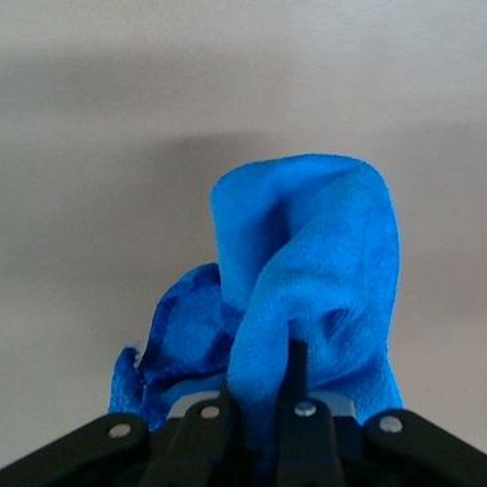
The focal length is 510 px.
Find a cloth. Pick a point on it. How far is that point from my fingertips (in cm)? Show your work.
Where the fingertips would meet: pixel (269, 368), depth ~ 16.4 cm
Cloth: pixel (305, 271), depth ~ 13.6 cm
Ahead = object depth - fingertip depth = 13.6 - 16.4 = -2.8 cm
Right of the fingertips ~ 1.1 cm
Down from the fingertips ~ -3.6 cm
Distance = sqrt(ahead**2 + right**2 + down**2) = sqrt((-2.8)**2 + 1.1**2 + (-3.6)**2) = 4.7 cm
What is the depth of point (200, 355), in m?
0.173
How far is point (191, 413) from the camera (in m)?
0.116
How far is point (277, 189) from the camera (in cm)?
16.0
